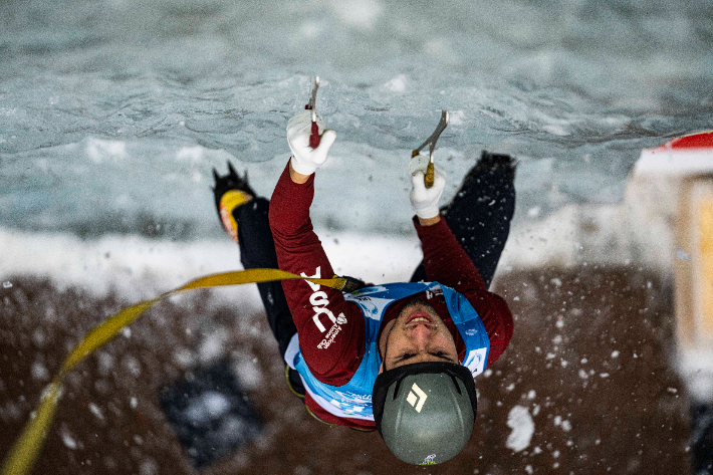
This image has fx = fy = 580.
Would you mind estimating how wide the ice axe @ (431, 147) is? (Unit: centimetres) About 20.5 centimetres.
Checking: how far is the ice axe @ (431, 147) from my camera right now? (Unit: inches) Its depth is about 59.5 inches.
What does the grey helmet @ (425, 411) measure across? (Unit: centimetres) It's about 23.5 centimetres across.
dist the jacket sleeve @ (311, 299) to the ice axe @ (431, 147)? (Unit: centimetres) They're about 50.6 centimetres apart.
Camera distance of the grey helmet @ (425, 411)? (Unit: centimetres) Roughly 130.0 centimetres.
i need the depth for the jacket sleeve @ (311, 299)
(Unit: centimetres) 139.3 centimetres, roughly.
